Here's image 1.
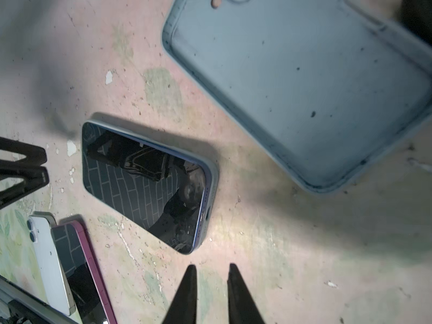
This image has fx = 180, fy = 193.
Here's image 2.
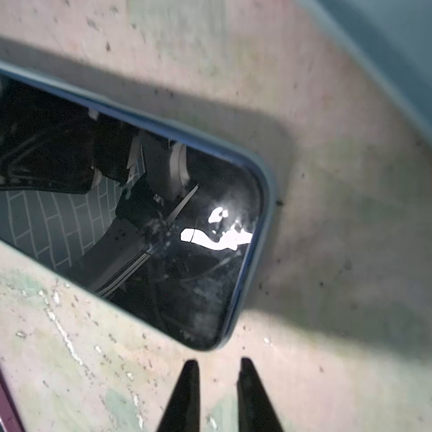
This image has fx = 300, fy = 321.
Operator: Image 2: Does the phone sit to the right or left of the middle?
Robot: left
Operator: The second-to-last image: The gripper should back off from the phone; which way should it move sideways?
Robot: right
